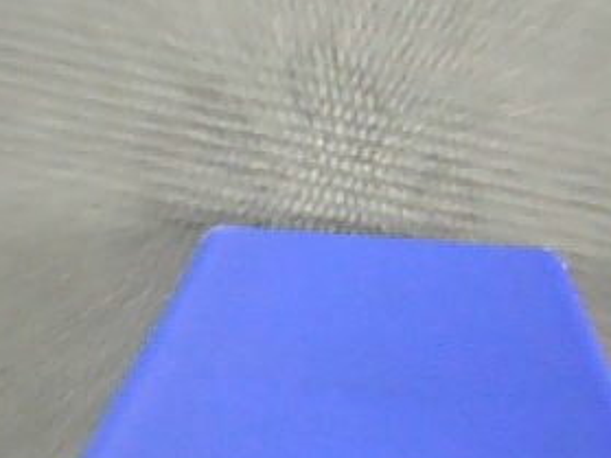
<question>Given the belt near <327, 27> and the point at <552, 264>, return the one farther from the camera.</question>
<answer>belt near <327, 27></answer>
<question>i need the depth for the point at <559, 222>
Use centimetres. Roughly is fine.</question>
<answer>16</answer>
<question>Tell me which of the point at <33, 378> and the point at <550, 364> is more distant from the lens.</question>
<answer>point at <33, 378></answer>
